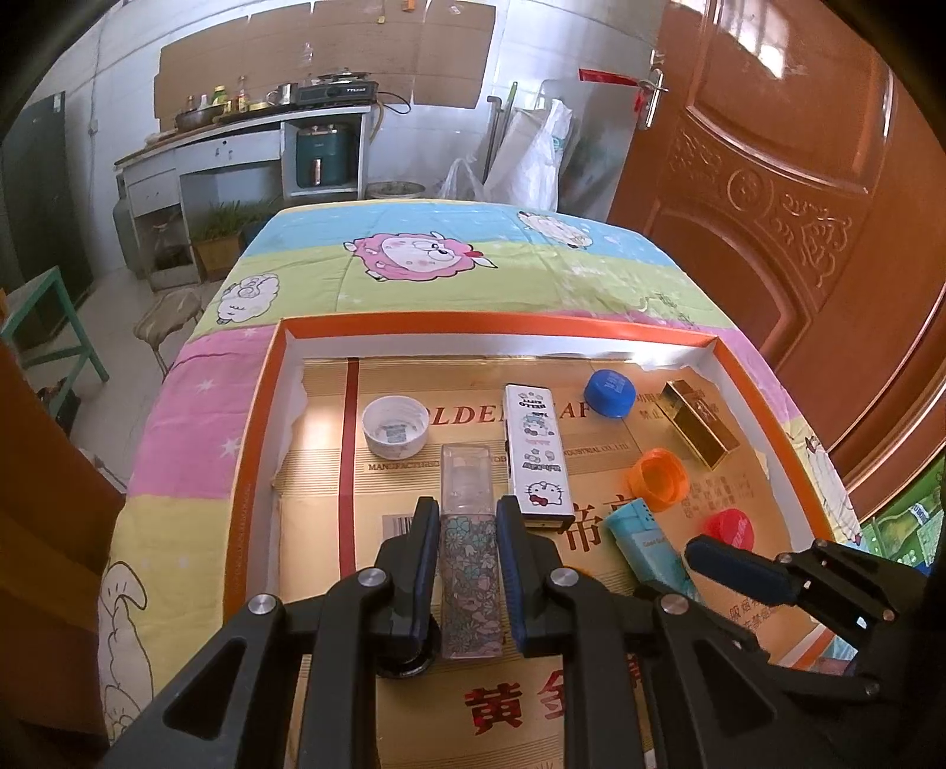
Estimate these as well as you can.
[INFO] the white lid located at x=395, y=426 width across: 1.2 inches
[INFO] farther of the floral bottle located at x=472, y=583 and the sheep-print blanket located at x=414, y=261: the sheep-print blanket
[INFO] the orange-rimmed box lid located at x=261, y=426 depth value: 5.3 inches
